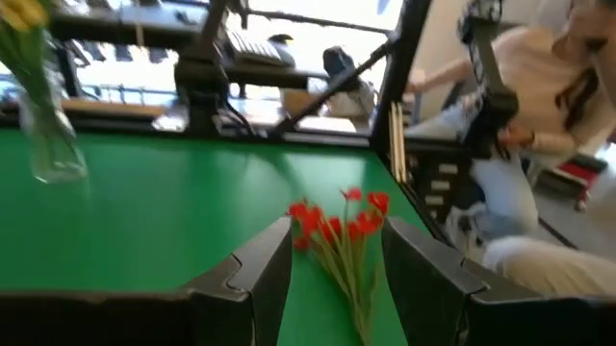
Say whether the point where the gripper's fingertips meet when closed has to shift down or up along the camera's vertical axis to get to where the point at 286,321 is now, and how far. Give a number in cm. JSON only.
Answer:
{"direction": "down", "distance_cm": 12.2}

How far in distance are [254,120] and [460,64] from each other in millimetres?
1030

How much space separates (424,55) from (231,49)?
8.894ft

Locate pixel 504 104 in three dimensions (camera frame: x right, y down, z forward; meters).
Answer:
(0.401, -0.149, 0.639)

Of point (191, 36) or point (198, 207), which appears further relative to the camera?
point (191, 36)

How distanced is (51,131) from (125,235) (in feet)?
0.602

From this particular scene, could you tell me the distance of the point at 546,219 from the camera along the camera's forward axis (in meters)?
2.047

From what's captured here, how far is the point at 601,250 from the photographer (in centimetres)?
184.2

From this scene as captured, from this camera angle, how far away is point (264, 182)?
19.82 inches

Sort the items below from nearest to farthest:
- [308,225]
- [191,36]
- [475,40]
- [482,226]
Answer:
[308,225]
[475,40]
[191,36]
[482,226]

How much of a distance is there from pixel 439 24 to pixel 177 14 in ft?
9.088

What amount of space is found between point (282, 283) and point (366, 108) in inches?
131.72

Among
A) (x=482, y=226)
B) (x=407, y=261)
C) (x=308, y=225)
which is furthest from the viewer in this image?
(x=482, y=226)

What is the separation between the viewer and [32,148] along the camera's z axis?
402mm

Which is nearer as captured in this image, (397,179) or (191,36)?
(397,179)

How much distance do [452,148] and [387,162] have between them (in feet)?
0.602

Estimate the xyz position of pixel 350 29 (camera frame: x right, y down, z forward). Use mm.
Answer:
(413, -1523, 3214)

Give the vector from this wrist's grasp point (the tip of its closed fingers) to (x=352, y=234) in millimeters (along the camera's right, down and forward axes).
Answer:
(40, 51, 267)

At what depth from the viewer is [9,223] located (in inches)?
13.95

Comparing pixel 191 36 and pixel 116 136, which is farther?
pixel 191 36

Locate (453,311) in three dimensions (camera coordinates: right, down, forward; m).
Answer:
(0.029, 0.027, 0.062)

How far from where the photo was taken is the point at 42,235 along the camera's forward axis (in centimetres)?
34.5

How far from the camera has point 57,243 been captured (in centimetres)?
33.9

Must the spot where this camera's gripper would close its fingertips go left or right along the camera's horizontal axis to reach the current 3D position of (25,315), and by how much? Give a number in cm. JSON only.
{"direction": "left", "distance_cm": 4.1}

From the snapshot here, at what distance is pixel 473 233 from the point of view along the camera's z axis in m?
0.996

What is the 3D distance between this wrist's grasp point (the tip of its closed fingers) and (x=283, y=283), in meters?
0.032

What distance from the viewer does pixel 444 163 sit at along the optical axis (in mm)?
698
